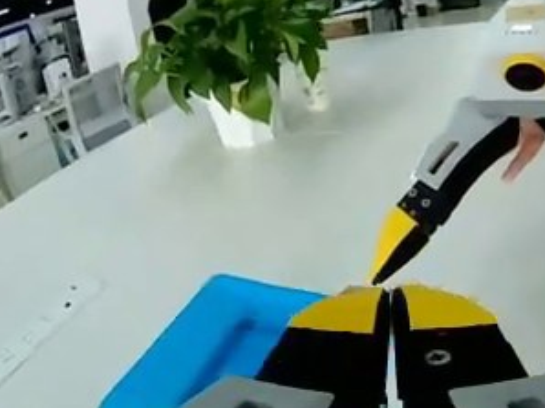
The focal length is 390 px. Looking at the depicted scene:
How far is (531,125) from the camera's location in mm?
206

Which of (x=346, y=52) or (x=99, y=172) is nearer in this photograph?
(x=99, y=172)

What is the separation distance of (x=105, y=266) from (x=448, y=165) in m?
0.453

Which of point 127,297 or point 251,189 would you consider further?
point 251,189

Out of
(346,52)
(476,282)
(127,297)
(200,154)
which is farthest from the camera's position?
(346,52)

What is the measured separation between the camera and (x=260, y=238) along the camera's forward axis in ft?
1.496

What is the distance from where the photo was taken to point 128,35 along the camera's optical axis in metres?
2.845

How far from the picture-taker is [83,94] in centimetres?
228.3

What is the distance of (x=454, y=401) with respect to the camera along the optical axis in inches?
2.19

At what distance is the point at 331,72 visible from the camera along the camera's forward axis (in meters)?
1.126

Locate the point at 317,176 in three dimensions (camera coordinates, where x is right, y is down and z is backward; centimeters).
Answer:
(6.4, -3.9, -54.9)

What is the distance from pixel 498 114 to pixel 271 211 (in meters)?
0.345

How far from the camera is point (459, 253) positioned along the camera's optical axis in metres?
0.328

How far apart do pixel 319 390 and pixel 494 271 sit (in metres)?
0.287

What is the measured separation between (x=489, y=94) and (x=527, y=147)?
0.264 feet

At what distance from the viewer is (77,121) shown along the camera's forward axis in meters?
2.311

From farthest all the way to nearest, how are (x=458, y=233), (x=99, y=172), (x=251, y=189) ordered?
(x=99, y=172), (x=251, y=189), (x=458, y=233)

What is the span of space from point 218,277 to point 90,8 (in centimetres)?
363.3

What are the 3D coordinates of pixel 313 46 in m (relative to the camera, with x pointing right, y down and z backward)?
(0.066, -0.277, -0.644)

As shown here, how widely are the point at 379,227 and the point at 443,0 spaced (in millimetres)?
5551

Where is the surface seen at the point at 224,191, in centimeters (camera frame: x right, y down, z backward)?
(-7.5, -1.7, -59.3)

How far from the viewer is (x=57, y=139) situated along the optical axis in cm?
247.0

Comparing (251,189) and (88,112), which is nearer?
(251,189)
